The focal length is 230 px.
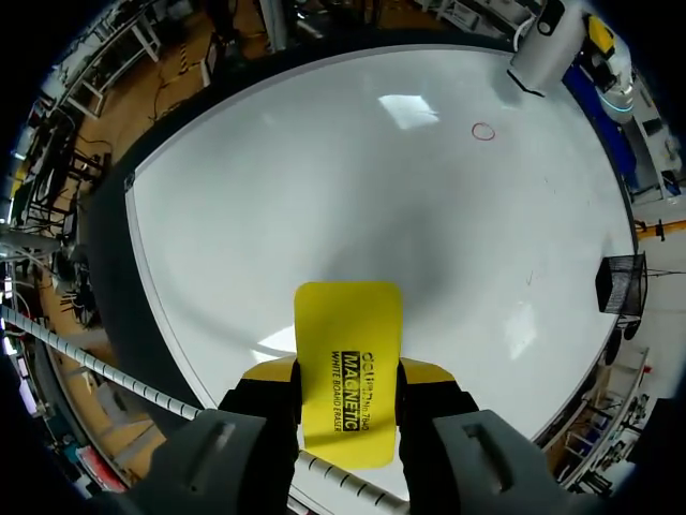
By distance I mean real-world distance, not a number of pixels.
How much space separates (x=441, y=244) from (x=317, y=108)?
0.536 feet

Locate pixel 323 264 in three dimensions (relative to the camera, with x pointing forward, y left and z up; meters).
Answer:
(0.167, 0.019, -0.001)

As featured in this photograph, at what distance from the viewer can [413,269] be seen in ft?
0.56

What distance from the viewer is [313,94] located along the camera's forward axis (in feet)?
0.57

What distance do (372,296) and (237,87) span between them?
0.26 m

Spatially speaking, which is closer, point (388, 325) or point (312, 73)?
point (388, 325)

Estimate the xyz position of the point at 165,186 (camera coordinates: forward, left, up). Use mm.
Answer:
(161, 183, 76)

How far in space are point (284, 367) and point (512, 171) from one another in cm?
26.7

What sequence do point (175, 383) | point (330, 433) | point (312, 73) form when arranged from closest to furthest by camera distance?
1. point (330, 433)
2. point (175, 383)
3. point (312, 73)

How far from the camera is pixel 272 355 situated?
0.16 metres

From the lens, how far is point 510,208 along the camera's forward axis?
0.18 meters

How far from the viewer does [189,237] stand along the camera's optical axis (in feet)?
0.53

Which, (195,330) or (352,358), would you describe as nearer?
(352,358)

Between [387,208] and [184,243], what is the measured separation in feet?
0.58

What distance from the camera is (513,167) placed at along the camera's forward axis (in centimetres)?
18.2

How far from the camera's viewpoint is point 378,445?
0.280ft

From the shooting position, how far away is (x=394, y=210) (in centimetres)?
17.1

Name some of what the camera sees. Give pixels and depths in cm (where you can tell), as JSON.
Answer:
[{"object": "eraser", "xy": [347, 366], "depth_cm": 9.2}, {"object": "probe", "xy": [547, 48]}, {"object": "holder", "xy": [619, 284]}]
